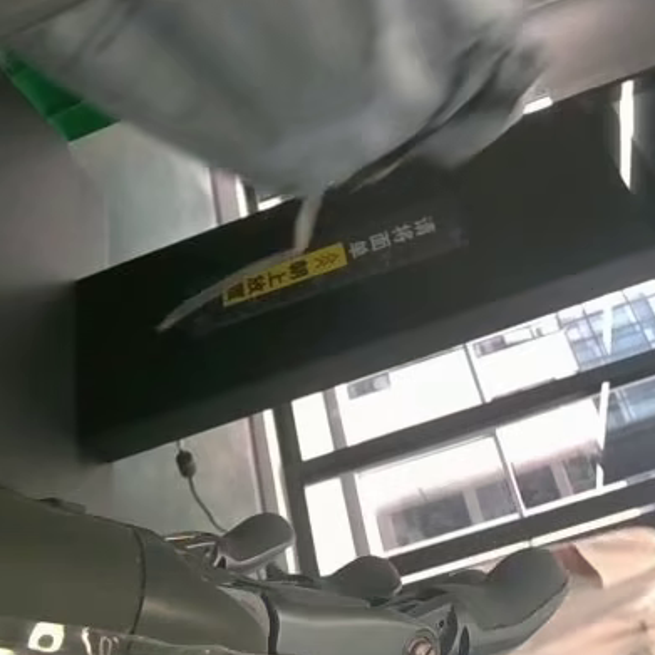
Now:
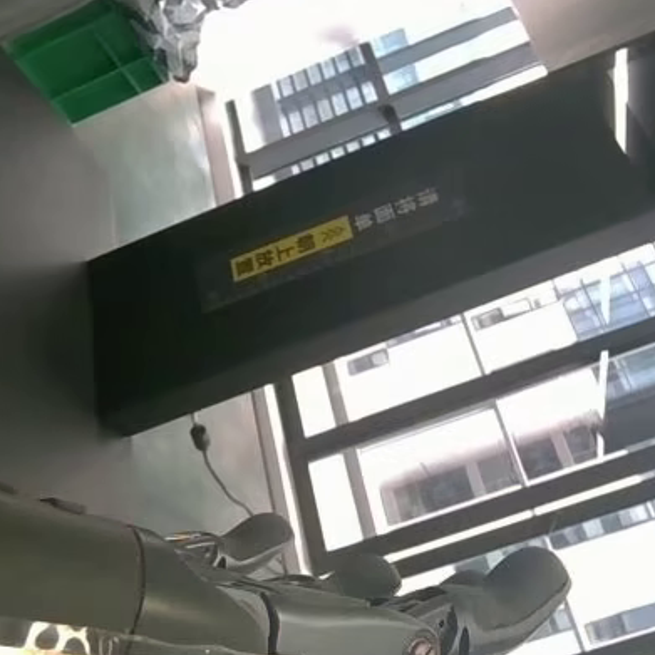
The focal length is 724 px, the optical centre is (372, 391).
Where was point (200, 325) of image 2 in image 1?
[189, 350]
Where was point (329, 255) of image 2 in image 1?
[323, 281]
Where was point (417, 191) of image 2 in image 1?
[414, 220]
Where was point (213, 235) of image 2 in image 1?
[206, 257]
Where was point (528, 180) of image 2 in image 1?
[528, 211]
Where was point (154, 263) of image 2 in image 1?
[146, 285]
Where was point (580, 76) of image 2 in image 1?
[586, 107]
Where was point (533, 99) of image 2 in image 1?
[538, 130]
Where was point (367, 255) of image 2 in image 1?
[364, 282]
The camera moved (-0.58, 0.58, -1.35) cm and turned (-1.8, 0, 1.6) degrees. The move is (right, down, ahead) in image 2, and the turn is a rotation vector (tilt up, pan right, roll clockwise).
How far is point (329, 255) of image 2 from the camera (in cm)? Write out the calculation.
Match in image 1: (323, 281)
Lens distortion: small
Without the rotation = (323, 281) rotated by (1.8, 0, -1.6) degrees = (319, 259)
Parallax in x = 319 - 329 = -10 px
Pixels from centre = 319 - 372 = -53 px
Depth = (focal length × move right - pixels from centre × move ahead) / parallax = (724 × (-0.58) - (-53) × (-1.35)) / (-10) = (-419.92 - 71.55) / (-10) = -491.47 / (-10) = 49.1 cm
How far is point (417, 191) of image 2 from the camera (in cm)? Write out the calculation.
Match in image 1: (414, 220)
Lens distortion: small
Without the rotation = (414, 220) rotated by (1.8, 0, -1.6) degrees = (409, 195)
Parallax in x = 409 - 417 = -8 px, too small to triangulate
Depth by eye ≈ 49.2 cm
